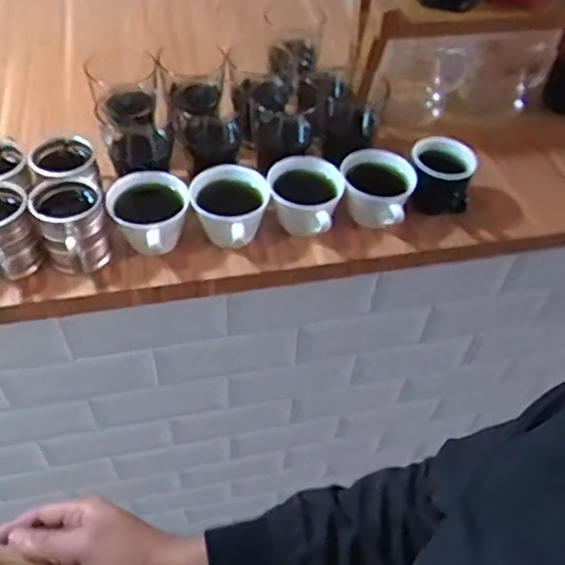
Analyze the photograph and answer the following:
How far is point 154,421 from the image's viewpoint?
0.948 meters

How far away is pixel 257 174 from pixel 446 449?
0.398m

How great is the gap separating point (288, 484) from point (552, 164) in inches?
32.43

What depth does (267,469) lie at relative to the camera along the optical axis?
1208 millimetres

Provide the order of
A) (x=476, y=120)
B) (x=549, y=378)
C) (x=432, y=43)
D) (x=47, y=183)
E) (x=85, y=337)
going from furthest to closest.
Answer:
(x=549, y=378), (x=476, y=120), (x=432, y=43), (x=85, y=337), (x=47, y=183)

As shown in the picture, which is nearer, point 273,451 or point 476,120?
point 476,120

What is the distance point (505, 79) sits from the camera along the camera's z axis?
964 mm

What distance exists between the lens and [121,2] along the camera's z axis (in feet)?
3.621

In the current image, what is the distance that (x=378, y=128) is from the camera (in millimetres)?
853

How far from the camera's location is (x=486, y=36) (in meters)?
0.799

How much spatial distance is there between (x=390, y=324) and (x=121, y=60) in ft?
2.029

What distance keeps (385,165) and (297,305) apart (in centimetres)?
21.6

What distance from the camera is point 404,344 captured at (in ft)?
3.144

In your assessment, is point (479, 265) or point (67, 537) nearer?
point (67, 537)

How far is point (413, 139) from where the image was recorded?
87.5 cm

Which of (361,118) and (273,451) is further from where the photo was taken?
(273,451)

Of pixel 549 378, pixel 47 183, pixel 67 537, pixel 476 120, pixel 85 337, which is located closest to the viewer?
pixel 67 537

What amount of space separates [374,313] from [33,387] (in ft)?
1.557

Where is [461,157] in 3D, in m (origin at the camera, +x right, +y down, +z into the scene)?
(0.230, -0.160, 0.772)

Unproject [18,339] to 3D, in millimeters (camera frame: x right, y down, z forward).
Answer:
(-311, 67, 709)

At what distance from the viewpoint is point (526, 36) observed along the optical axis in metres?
0.808

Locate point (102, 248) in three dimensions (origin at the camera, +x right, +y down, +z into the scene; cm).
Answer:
(-20.8, -4.0, 69.5)

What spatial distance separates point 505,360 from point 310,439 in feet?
1.261
